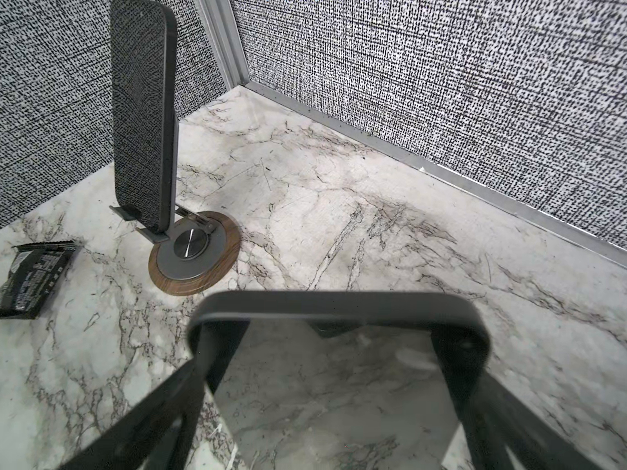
Input: Is the separation between the phone and the tool tip below 20 inches?
Output: yes
